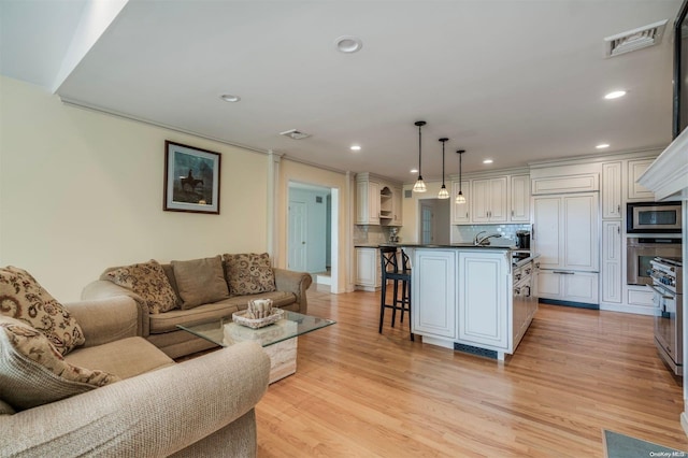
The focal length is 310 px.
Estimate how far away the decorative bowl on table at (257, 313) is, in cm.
233.2
